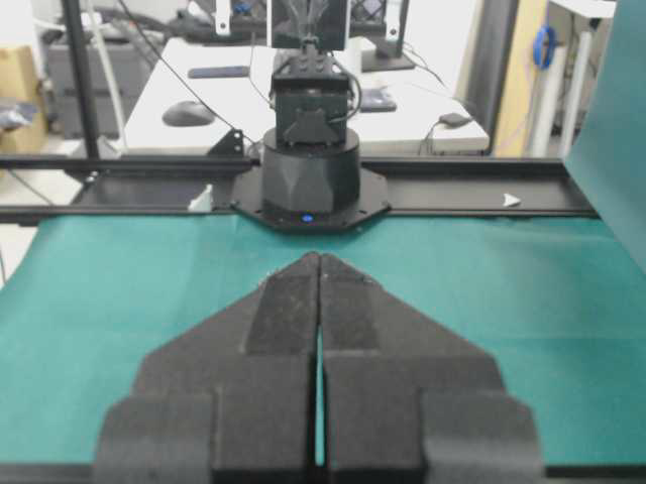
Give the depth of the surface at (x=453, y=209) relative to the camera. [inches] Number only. 32.7
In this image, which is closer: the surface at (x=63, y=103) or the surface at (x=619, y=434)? surface at (x=619, y=434)
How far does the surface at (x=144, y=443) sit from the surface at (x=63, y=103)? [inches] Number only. 137.8
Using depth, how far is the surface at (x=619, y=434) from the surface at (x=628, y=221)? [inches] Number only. 12.3
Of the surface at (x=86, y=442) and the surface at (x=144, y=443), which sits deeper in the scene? surface at (x=86, y=442)
